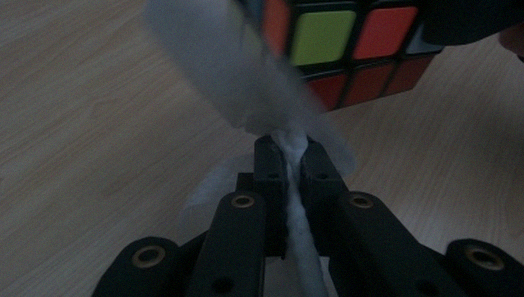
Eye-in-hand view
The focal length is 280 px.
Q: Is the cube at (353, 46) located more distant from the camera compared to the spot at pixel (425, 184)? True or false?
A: false
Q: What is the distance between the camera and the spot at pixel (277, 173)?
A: about 8.1 centimeters
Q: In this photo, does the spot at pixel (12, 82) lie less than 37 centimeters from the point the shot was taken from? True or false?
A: true
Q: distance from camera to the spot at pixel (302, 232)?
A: about 7.6 centimeters
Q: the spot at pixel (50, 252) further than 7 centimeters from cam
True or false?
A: true
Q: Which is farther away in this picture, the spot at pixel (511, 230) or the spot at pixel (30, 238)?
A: the spot at pixel (511, 230)
